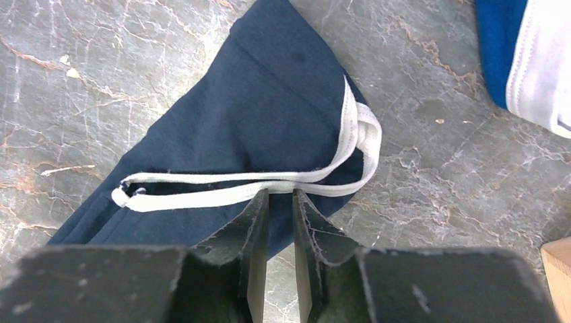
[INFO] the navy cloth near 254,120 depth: 14 centimeters.
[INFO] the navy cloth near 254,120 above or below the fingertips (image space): Above.
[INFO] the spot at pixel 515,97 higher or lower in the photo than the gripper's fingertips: Higher.
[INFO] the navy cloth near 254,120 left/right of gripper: Left.
